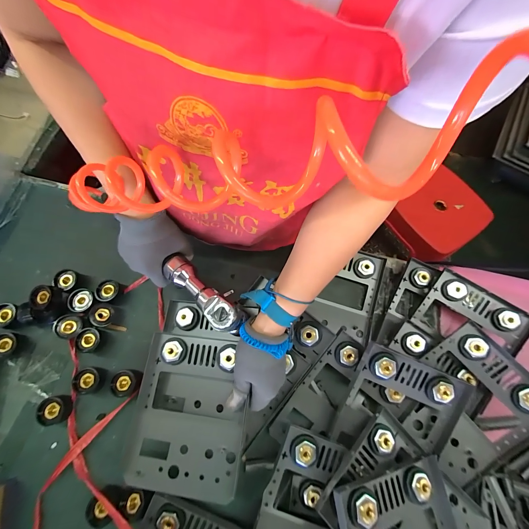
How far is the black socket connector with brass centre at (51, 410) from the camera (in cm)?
39.0
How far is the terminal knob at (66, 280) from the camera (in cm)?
44.9
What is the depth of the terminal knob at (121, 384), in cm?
40.5
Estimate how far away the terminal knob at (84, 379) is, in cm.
40.5
